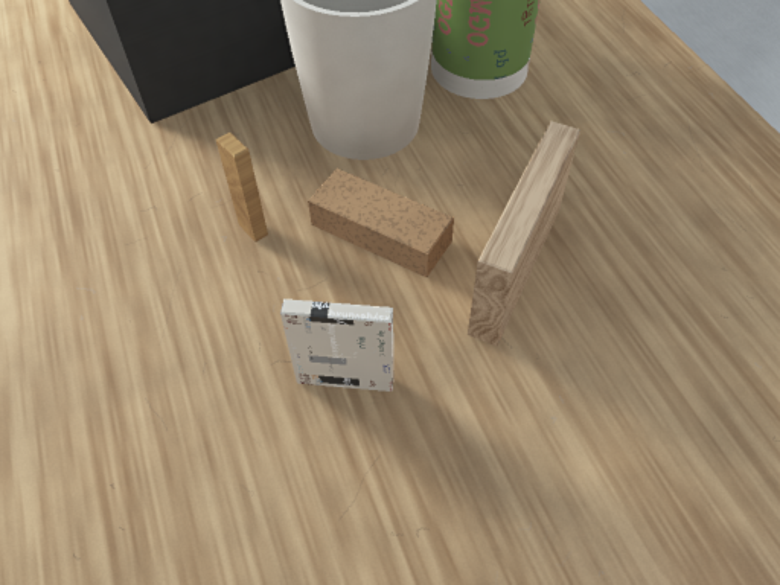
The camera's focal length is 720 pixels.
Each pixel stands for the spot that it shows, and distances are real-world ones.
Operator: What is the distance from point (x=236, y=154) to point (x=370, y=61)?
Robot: 8.8 cm
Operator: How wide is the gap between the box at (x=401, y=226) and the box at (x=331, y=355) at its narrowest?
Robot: 6.3 cm
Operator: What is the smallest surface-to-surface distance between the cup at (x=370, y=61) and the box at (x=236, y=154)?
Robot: 6.3 cm
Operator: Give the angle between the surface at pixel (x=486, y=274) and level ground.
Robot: 90°
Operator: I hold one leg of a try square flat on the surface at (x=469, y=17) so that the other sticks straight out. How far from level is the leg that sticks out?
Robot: 0°
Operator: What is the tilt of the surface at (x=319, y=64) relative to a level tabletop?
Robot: 86°
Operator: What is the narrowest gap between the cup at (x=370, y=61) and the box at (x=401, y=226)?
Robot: 2.7 cm
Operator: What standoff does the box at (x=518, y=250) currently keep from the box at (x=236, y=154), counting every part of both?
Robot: 12.7 cm
